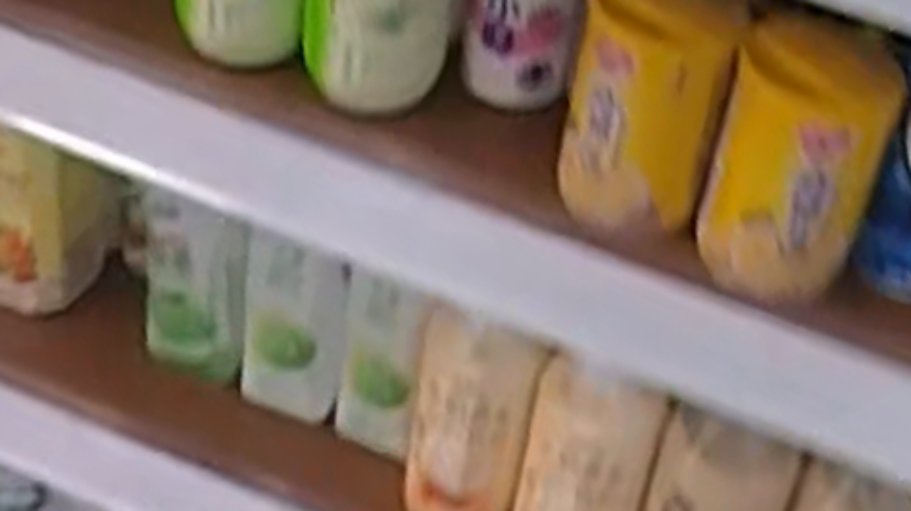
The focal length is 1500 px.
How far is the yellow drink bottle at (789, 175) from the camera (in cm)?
60.6
